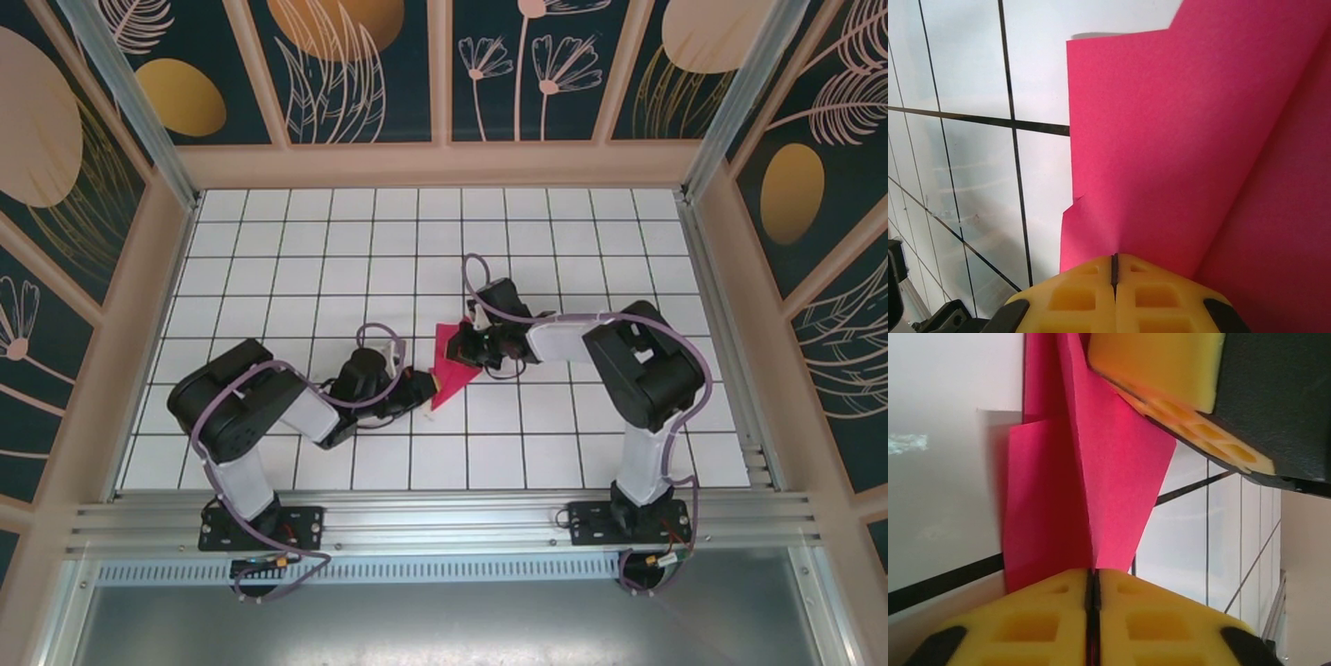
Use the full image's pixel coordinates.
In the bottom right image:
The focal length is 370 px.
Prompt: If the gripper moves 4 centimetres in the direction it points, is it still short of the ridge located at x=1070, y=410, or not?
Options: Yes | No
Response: No

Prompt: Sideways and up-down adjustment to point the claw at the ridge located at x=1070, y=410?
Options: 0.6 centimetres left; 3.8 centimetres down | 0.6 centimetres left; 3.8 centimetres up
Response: 0.6 centimetres left; 3.8 centimetres up

